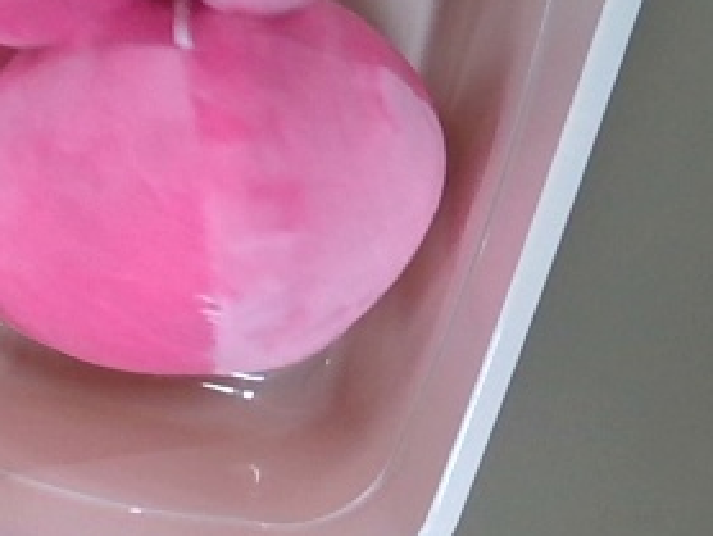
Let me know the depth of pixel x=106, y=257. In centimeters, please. Estimated at 29.9 centimeters.
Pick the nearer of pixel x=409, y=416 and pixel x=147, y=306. Pixel x=147, y=306 is nearer the lens.
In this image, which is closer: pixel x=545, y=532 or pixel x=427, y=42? The nearer one is pixel x=427, y=42.
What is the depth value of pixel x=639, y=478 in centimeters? About 52.8 centimeters from the camera.
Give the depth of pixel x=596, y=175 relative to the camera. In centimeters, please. It's roughly 48.5 centimeters from the lens.
